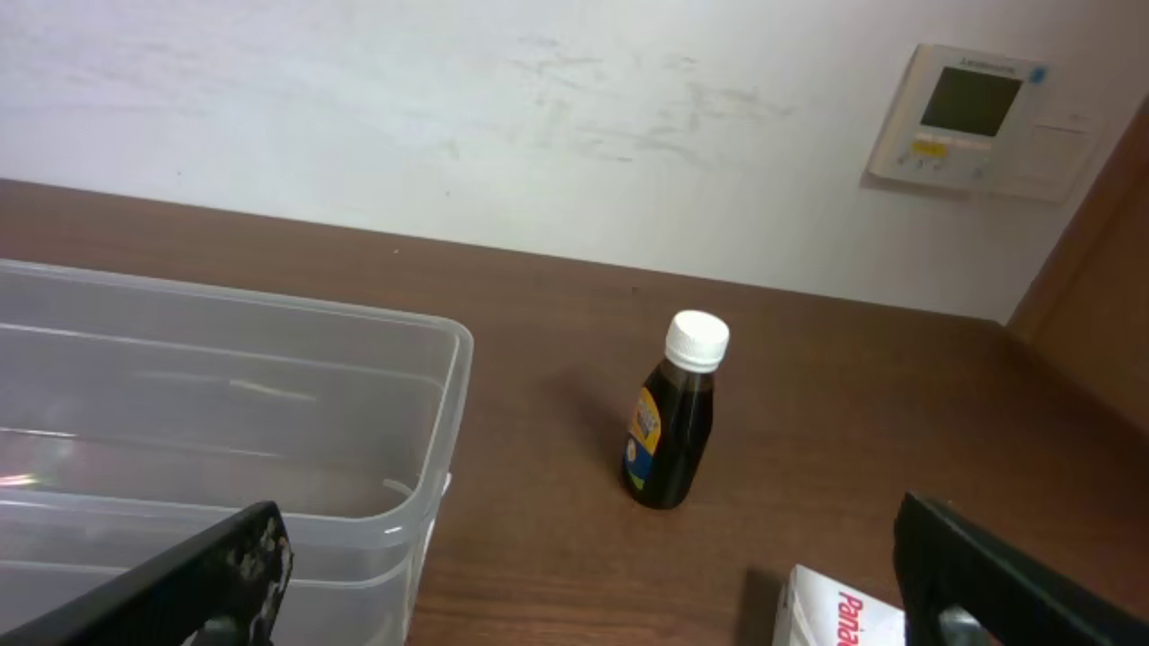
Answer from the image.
**Could a parallel gripper set to 0.9in close around the dark bottle at (677, 410)?
Options: Yes | No**
No

